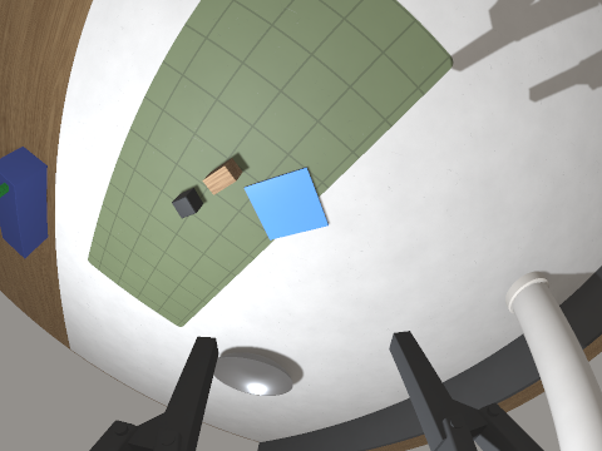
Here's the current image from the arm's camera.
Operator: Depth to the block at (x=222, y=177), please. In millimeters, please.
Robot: 312 millimeters.
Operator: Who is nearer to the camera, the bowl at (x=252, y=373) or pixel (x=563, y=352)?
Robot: Pixel (x=563, y=352).
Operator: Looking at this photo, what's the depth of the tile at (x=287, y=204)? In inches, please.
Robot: 13.8 inches.
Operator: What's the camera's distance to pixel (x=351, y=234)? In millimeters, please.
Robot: 371 millimeters.
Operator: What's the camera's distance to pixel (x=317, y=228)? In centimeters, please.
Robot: 37.1 centimeters.
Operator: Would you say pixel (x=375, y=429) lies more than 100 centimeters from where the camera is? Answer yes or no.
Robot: No.
